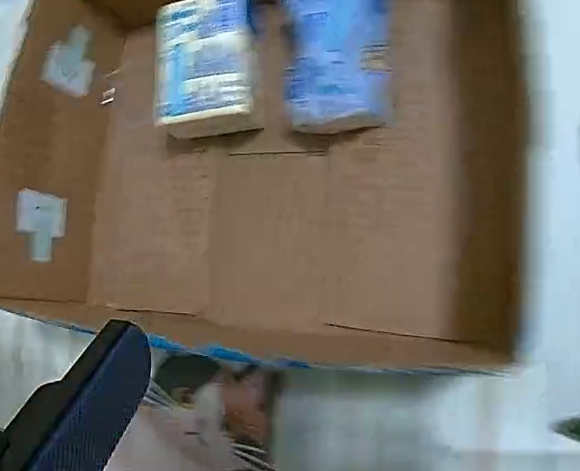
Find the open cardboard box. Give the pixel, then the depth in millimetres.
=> <501, 137>, 296 mm
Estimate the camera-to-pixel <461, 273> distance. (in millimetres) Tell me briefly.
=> 298 mm.
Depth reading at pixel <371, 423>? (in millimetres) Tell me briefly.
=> 322 mm from the camera.
